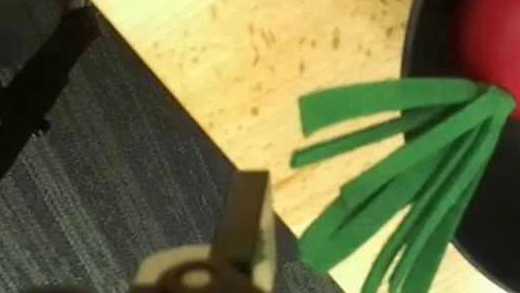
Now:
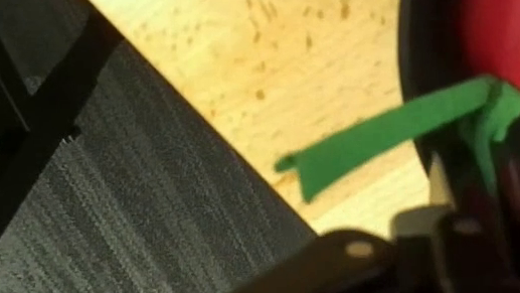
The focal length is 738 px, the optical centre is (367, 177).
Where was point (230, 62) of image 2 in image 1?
[230, 81]
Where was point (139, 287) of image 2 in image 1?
[97, 284]
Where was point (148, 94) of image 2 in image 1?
[118, 91]
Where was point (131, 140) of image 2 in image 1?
[98, 136]
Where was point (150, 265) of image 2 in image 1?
[111, 260]
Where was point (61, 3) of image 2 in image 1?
out of view
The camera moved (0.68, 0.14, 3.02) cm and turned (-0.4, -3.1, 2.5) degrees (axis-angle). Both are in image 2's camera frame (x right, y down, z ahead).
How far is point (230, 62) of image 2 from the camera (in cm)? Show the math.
Same point in image 1: (230, 81)
Lens distortion: small
Corrected for the turn = (230, 81) rotated by (0.4, 3.1, -2.5) degrees = (267, 82)
Disparity in x = 267 - 230 = 37 px
Pixels from centre = 267 - 367 = -100 px
Depth = (focal length * move right - pixels from centre * move ahead) / disparity = (738 * 0.68 - (-100) * 3.02) / 37 = (501.84 - (-302)) / 37 = 803.84 / 37 = 21.7 cm
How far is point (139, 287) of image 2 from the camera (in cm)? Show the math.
Same point in image 1: (97, 284)
Lens distortion: small
Corrected for the turn = (97, 284) rotated by (0.4, 3.1, -2.5) degrees = (146, 287)
Disparity in x = 146 - 139 = 7 px, too small to triangulate
Depth ~ 122.8 cm
